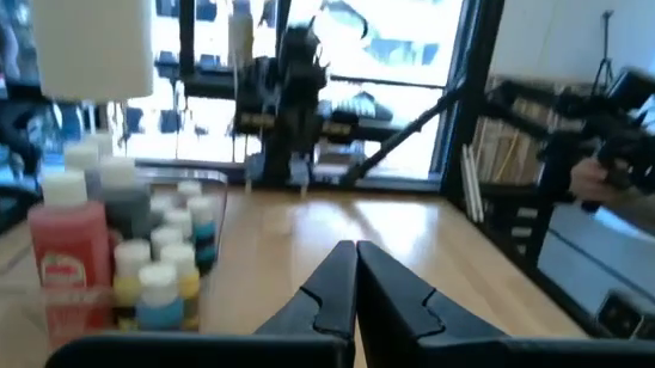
Operator: Which is closer to where the photo was taken from, the surface at (6, 329) or the surface at (199, 186)?
[A] the surface at (199, 186)
[B] the surface at (6, 329)
Robot: B
Operator: What's the extra depth of the surface at (411, 13) beyond the surface at (495, 271)?
[A] 2469 mm
[B] 3537 mm
Robot: A
Operator: Kindly provide the distance between the surface at (199, 186) and the surface at (6, 329).
[A] 54 mm
[B] 26 mm
[C] 223 mm
[D] 110 mm
Robot: C
Operator: Do you think the surface at (552, 181) or the surface at (648, 47) is closer to the camera?
[A] the surface at (648, 47)
[B] the surface at (552, 181)
Robot: B
Operator: Range to the surface at (403, 84)?
[A] 3188 mm
[B] 5975 mm
[C] 1700 mm
[D] 11201 mm
Robot: A
Operator: What's the as-the-crow-flies distance from the surface at (403, 84) to the surface at (411, 13)?
[A] 336 mm
[B] 531 mm
Robot: B
Operator: Give an estimate of the distance between the surface at (552, 181) and the surface at (495, 271).
[A] 189 mm
[B] 412 mm
Robot: B
